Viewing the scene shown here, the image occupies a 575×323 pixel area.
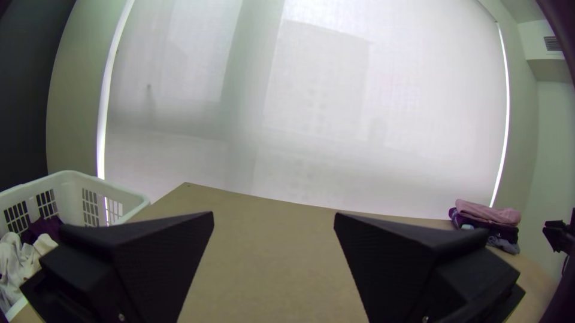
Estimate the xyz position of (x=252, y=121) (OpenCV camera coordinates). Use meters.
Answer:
(-0.058, -0.123, 0.572)

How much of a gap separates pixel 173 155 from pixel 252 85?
0.32 m

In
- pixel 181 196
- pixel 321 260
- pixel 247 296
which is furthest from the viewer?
pixel 181 196

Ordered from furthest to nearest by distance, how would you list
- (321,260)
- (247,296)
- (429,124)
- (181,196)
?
(429,124), (181,196), (321,260), (247,296)

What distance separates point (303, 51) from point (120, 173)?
0.75m

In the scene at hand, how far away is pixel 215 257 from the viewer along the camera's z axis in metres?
0.28

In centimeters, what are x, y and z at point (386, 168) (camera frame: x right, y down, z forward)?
(36.0, 1.2, 59.0)

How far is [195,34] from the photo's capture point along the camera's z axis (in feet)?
1.70

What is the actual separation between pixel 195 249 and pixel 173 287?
0.02m

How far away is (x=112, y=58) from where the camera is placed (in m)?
0.52

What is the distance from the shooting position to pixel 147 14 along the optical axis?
48.9cm

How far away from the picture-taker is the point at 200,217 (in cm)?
9.0

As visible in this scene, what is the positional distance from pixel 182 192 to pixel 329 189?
41.7 cm

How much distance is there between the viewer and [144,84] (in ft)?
1.80

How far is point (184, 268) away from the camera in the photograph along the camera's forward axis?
74 mm

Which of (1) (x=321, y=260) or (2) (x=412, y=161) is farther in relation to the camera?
(2) (x=412, y=161)

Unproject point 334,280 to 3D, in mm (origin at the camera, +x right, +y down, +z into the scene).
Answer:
(93, 175, 269)

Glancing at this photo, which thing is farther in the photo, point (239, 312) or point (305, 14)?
point (305, 14)

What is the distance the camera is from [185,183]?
562mm

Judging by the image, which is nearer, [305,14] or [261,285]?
[261,285]

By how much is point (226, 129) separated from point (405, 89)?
1.918 ft

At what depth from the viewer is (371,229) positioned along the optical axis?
74 mm

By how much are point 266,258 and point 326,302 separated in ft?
0.40
